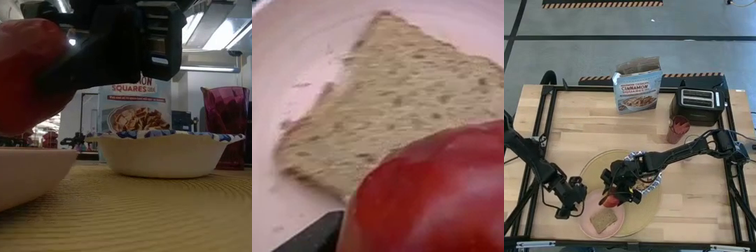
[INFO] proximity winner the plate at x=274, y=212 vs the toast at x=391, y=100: the plate
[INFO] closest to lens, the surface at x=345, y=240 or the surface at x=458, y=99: the surface at x=345, y=240
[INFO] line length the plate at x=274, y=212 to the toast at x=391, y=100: 6.9 cm
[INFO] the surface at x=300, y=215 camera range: 17.3 cm
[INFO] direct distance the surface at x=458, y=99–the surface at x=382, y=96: 3.6 cm
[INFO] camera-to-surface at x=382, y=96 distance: 20.5 cm
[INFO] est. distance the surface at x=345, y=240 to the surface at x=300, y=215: 9.5 cm
